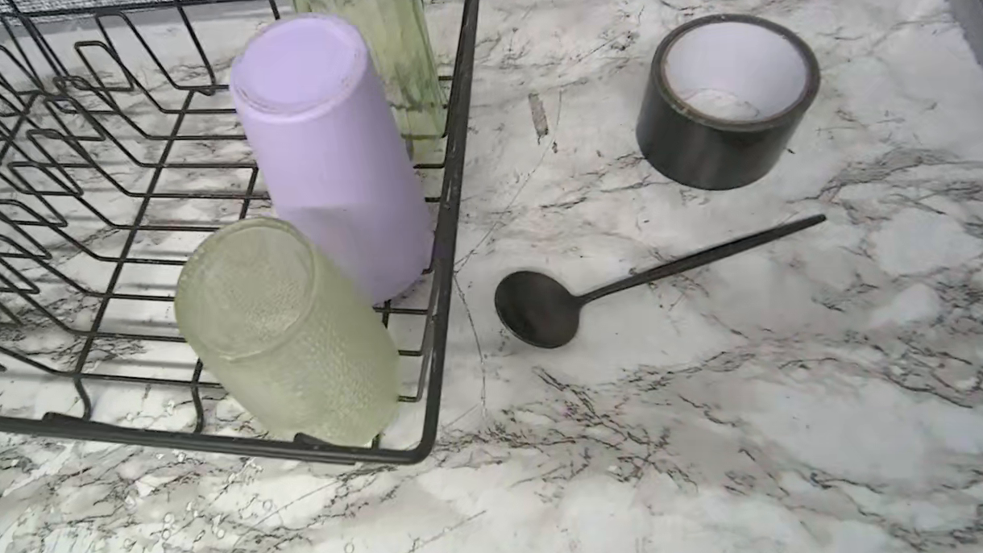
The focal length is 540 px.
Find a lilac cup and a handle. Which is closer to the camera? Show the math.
Lilac cup: at (309, 97), depth: about 21.8 cm
Handle: at (749, 242), depth: about 32.6 cm
Comparison: 21.8 < 32.6
Closer to the camera: lilac cup
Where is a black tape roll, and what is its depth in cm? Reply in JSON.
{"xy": [711, 138], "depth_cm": 31.5}
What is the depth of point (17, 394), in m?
0.364
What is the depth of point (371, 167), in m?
0.245
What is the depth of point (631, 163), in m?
0.369
